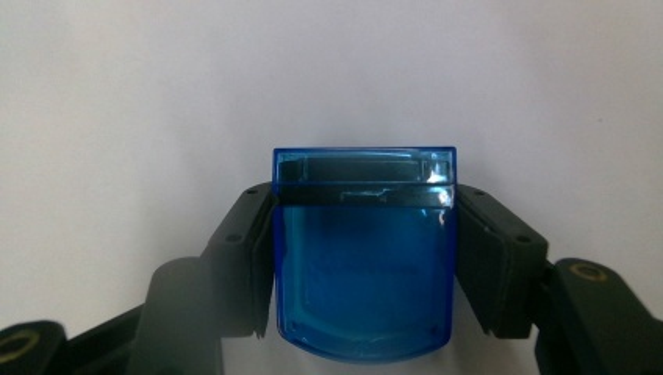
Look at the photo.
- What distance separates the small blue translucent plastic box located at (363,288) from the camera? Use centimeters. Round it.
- 8 cm
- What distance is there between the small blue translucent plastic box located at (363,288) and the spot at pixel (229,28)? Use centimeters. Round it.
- 11 cm
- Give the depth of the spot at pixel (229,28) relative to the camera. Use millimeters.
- 132 mm
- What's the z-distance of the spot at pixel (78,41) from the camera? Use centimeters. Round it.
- 14 cm
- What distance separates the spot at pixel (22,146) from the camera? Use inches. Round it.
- 6 in
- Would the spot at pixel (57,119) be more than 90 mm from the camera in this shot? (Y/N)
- Y
